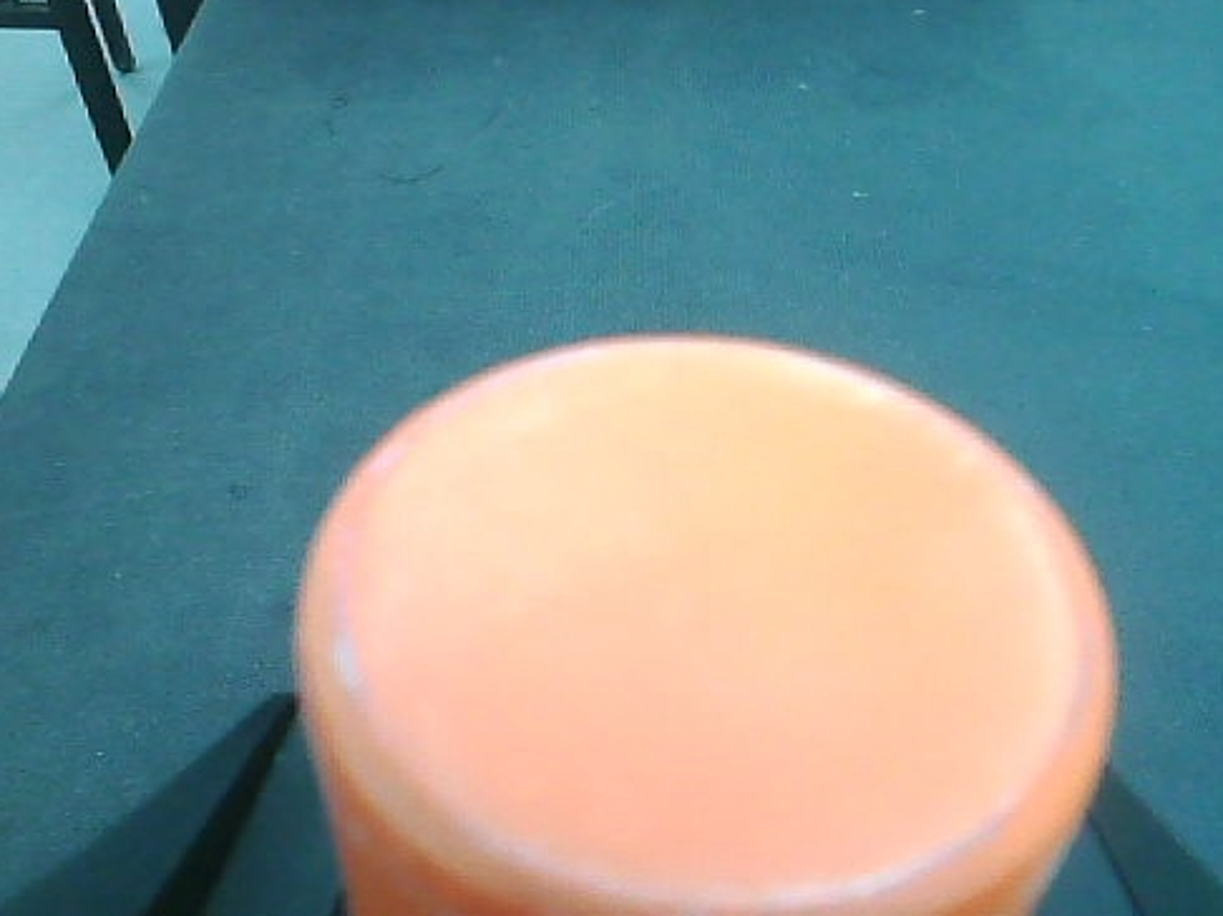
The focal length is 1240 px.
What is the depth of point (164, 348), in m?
0.599
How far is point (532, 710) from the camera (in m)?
0.073
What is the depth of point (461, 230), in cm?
66.6
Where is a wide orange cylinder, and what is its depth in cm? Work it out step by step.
Position in the image: (708, 622)
Opposite edges: (303, 704), (1116, 704)
Size in pixels = 1116 - 303 = 813 px
True size ≈ 4.9 cm
Depth = focal length × true size / size in pixels = 1240 × 4.9 / 813 = 7.5 cm
